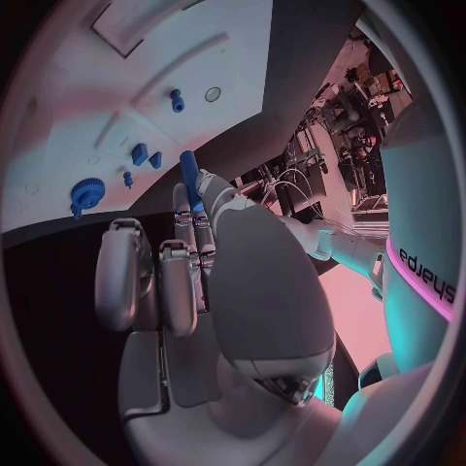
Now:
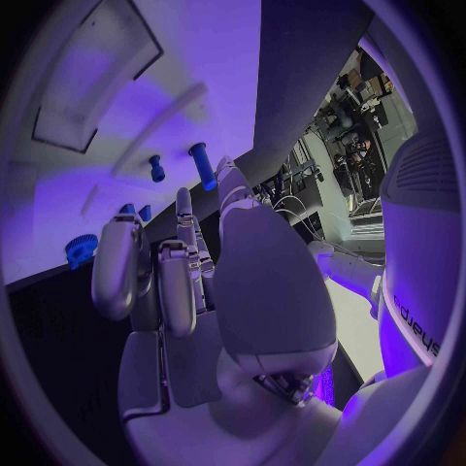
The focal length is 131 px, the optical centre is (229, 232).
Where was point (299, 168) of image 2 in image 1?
[304, 156]
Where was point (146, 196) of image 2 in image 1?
[159, 141]
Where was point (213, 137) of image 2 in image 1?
[228, 85]
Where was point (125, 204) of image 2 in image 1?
[139, 143]
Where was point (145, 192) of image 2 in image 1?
[158, 135]
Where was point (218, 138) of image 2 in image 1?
[232, 89]
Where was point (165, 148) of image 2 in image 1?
[186, 83]
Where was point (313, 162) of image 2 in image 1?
[318, 151]
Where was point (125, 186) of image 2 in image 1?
[143, 120]
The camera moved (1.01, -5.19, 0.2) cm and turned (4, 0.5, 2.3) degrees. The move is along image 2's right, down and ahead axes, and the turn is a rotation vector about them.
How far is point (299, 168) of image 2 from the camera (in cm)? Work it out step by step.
In image 1: (304, 156)
Lens distortion: too large to triangulate
Depth by eye ≈ 125.2 cm
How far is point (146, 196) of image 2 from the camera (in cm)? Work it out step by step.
In image 1: (159, 141)
Lens distortion: too large to triangulate
Depth by eye ≈ 16.1 cm
